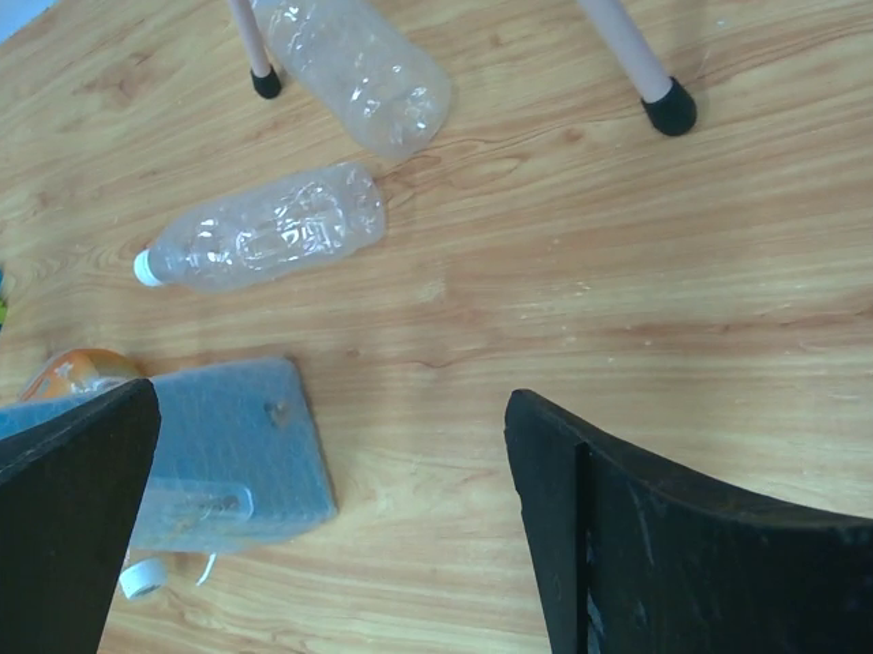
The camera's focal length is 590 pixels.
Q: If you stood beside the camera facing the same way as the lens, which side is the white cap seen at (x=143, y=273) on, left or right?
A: Left
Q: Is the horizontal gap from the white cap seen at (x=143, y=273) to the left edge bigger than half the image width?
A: No
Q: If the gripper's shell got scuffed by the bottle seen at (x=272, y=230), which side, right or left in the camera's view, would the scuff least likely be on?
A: Right
